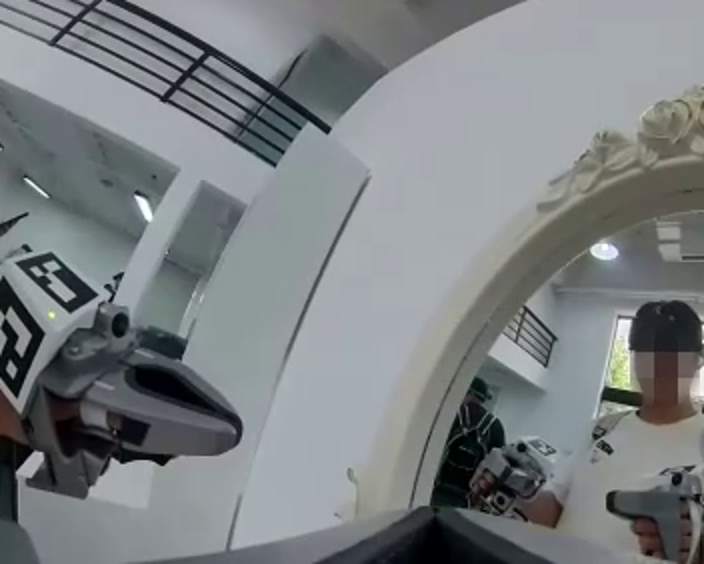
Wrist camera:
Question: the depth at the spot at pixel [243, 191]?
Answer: 296.2 cm

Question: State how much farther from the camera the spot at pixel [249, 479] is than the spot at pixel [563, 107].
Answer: 39.7 cm

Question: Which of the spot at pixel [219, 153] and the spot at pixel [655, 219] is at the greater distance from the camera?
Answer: the spot at pixel [219, 153]

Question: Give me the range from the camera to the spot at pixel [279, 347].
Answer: 83.1 cm

